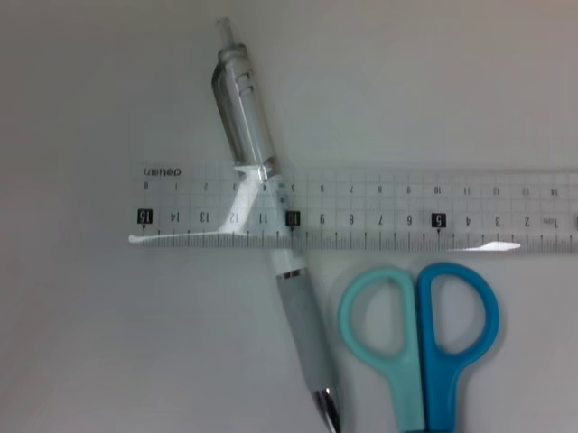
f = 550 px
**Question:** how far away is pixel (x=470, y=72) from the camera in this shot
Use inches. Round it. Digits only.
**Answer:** 8

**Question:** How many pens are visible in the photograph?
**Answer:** Only one pen

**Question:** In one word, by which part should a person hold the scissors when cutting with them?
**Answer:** Handles

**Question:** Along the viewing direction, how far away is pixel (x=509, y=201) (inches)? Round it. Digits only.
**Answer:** 8

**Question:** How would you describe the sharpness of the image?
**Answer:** Slightly soft and blurry

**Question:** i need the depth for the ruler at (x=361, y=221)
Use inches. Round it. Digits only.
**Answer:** 8

